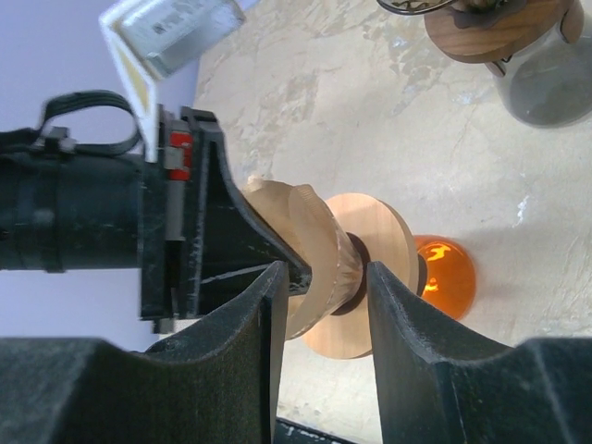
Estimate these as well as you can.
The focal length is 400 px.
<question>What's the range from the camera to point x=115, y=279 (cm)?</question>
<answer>78.4 centimeters</answer>
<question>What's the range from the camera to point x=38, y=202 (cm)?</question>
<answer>16.9 centimeters</answer>
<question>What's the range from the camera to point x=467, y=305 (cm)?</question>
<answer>35.0 centimeters</answer>
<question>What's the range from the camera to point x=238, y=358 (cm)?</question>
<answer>7.3 centimeters</answer>
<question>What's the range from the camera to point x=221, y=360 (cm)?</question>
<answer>6.4 centimeters</answer>
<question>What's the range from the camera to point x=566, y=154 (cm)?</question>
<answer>31.5 centimeters</answer>
